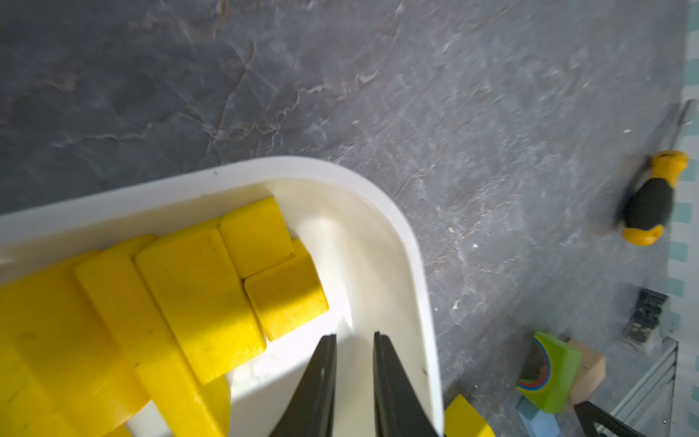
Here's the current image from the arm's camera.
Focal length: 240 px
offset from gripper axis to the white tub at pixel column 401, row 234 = 2 centimetres right, 4 centimetres up
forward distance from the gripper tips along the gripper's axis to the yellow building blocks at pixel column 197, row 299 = 1 centimetre
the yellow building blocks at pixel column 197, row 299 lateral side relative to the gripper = Left
